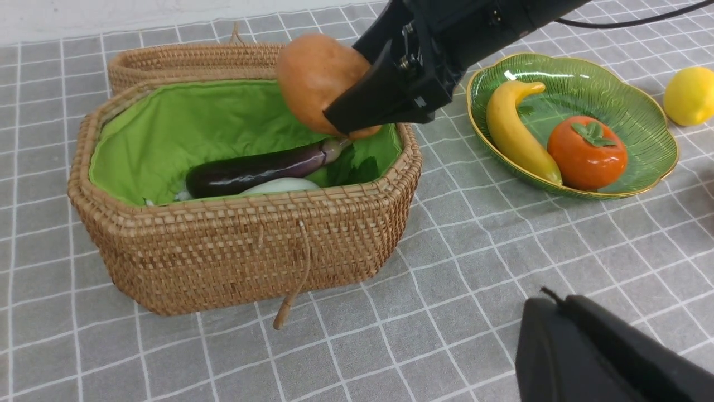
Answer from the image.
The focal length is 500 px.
the lemon @ 689,95 vs the spot at pixel 351,163, which is further away
Reply in plain English.
=> The lemon @ 689,95 is deeper.
What's the camera's distance to the spot at pixel 32,147 (centimetres)? Reply in plain English.
=> That's 56.5 cm.
Which has more distance from the camera: the spot at pixel 23,163 or the spot at pixel 56,25? Reply in plain English.
=> The more distant is the spot at pixel 56,25.
At what distance from the camera does the spot at pixel 260,308 appear (centimetres)? Reply in plain English.
=> I'd say 45.8 cm.
The spot at pixel 464,159 or the spot at pixel 670,340, farther from camera? Reply in plain English.
=> It would be the spot at pixel 464,159.
Distance of the spot at pixel 32,147 relative to the spot at pixel 23,163 (centimetres)? Reply in plain English.
=> Just about 2.5 cm.
